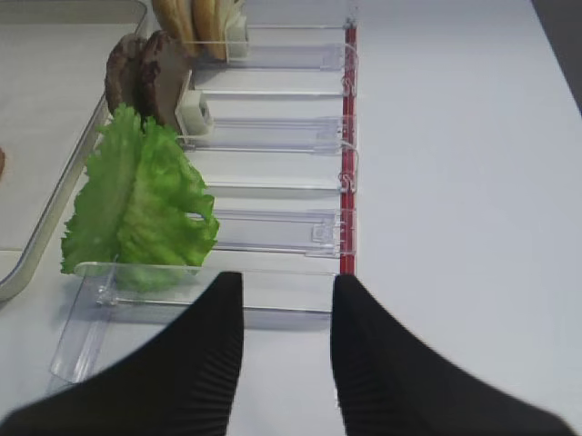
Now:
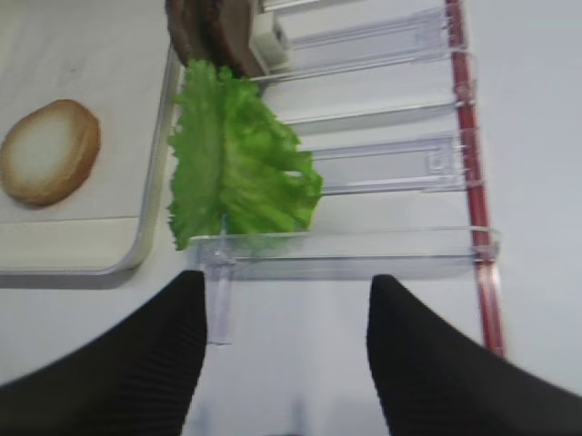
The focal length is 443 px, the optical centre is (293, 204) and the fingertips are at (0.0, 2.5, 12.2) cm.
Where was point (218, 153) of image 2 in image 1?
[126, 190]
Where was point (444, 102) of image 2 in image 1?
[332, 187]
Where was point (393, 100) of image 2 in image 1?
[291, 179]
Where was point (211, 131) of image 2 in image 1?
[124, 168]
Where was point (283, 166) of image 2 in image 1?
[186, 208]
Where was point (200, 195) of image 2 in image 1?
[99, 223]
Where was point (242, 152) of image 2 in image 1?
[150, 190]
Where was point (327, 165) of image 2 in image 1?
[226, 226]
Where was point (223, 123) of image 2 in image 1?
[137, 165]
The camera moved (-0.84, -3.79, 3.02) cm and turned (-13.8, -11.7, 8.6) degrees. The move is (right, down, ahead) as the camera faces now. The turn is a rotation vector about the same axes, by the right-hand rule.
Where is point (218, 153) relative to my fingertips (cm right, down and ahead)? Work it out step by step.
Same point in image 1: (126, 190)
Lens distortion: small
With the camera's turn undone = (126, 190) rotated by (13.8, 11.7, -8.6) degrees = (212, 102)
Disparity in y = 102 − 153 = -51 px
Pixels from centre = 102 − 204 = -102 px
Depth = (focal length × move down − pixels from centre × move ahead) / disparity = (443 × (-3.79) − (-102) × 3.02) / (-51) = (-1678.97 − (-308.04)) / (-51) = -1370.93 / (-51) = 26.9 cm
Right of the camera = (x − centre x) × depth / focal length = (218 − 293) × 26.9 / 443 = -4.6 cm
Down from the camera = (y − centre y) × depth / focal length = (153 − 204) × 26.9 / 443 = -3.1 cm
Offset = (right, down, depth) − fingertips = (-4.6, -3.1, 26.9) − (0.0, 2.5, 12.2) = (-4.6, -5.6, 14.7) cm
Would closing now pinch that exact spot? no
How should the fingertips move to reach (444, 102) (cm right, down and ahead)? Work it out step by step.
Same point in image 1: (332, 187)
Lens distortion: small
With the camera's turn undone = (332, 187) rotated by (13.8, 11.7, -8.6) degrees = (418, 61)
Disparity in y = 61 − 102 = -41 px
Pixels from centre = 61 − 204 = -143 px
Depth = (focal length × move down − pixels from centre × move ahead) / disparity = (443 × (-3.79) − (-143) × 3.02) / (-41) = (-1678.97 − (-431.86)) / (-41) = -1247.11 / (-41) = 30.4 cm
Right of the camera = (x − centre x) × depth / focal length = (444 − 293) × 30.4 / 443 = 10.4 cm
Down from the camera = (y − centre y) × depth / focal length = (102 − 204) × 30.4 / 443 = -7.0 cm
Offset = (right, down, depth) − fingertips = (10.4, -7.0, 30.4) − (0.0, 2.5, 12.2) = (10.4, -9.5, 18.2) cm
Would closing now pinch that exact spot? no
